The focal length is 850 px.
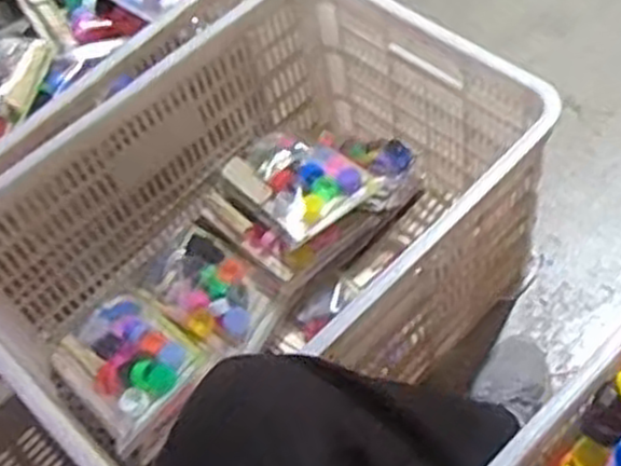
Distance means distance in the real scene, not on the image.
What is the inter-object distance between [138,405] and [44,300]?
182mm

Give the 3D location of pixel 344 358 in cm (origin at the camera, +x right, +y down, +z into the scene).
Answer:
(3.5, 12.4, 83.7)

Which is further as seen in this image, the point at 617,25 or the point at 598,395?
the point at 617,25

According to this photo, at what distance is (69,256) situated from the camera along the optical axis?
1052 millimetres

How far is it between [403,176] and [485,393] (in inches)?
12.08

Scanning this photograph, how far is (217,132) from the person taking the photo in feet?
3.70

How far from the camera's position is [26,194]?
0.95m

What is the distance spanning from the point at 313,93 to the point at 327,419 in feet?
2.16

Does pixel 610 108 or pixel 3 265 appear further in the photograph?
pixel 610 108

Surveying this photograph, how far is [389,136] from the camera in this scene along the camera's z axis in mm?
1185

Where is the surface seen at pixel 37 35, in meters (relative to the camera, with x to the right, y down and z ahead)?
(-0.334, -0.244, 1.069)

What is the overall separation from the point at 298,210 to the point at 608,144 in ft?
1.64

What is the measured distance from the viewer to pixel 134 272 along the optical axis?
3.871 ft

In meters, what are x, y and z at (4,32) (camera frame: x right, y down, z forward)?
(-0.370, -0.244, 1.060)

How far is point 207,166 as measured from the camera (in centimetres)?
115.0

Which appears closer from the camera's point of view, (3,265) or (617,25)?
(3,265)

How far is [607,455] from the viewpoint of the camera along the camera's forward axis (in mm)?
719

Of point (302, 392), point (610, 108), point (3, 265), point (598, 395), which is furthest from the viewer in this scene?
point (610, 108)

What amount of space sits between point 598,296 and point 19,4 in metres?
0.82

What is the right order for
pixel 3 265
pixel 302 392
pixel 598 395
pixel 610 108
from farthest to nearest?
pixel 610 108, pixel 3 265, pixel 598 395, pixel 302 392

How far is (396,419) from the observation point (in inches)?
25.65

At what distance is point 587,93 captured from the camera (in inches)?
50.51

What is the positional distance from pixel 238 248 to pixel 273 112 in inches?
8.06
